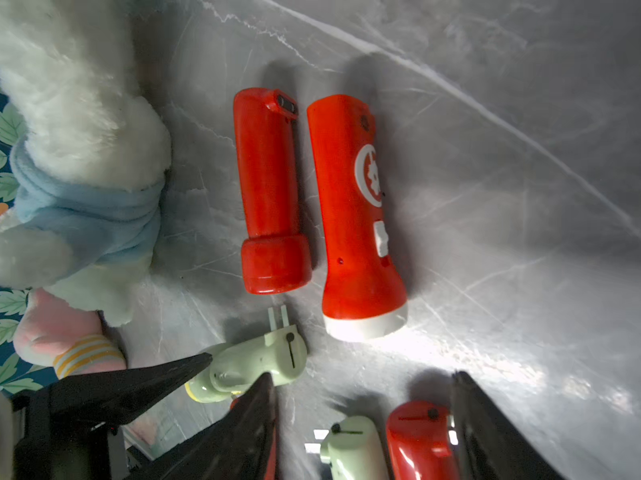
Input: Do you think the spot at (130, 401) or the spot at (548, 29) is closer to the camera?
Output: spot at (548, 29)
Input: Distance between the spot at (308, 66) and the spot at (123, 196) please
Give it in centimeters. Leave out the unit.
Output: 19.4
Input: What's the range from the camera to the spot at (354, 360)? Give it in centimeters. Leave out the unit.
Output: 19.7
